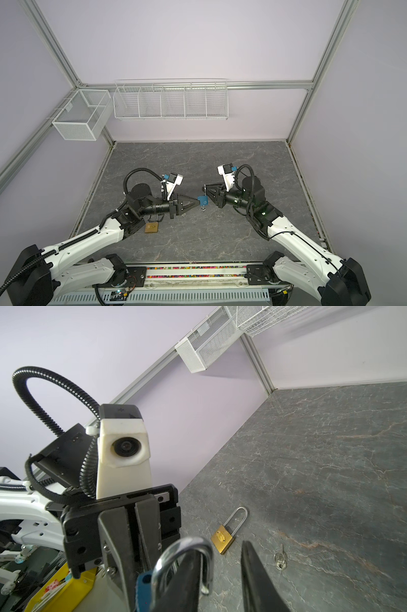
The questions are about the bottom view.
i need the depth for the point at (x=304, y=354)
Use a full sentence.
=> Judging by eye, the point at (x=304, y=354) is 56.0 cm from the camera.
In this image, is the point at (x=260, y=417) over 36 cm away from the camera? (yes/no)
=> Yes
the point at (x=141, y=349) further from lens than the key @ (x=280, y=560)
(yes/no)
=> Yes
